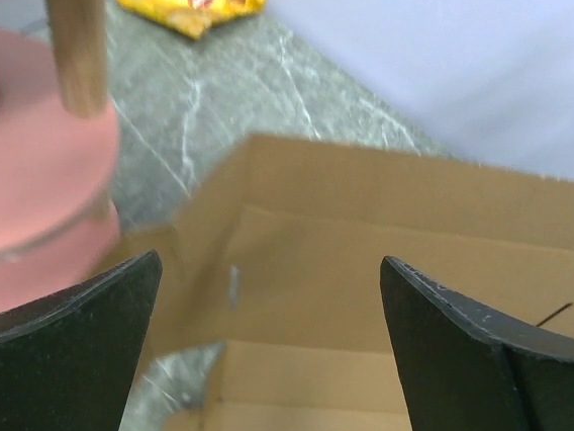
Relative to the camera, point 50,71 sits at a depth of 27.8 centimeters.
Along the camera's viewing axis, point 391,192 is 24.4 centimeters out.
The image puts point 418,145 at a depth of 70.5 centimeters.
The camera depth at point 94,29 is 21.8 centimeters.
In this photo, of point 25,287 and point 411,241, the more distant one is point 25,287.
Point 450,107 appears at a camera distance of 71.1 centimeters.
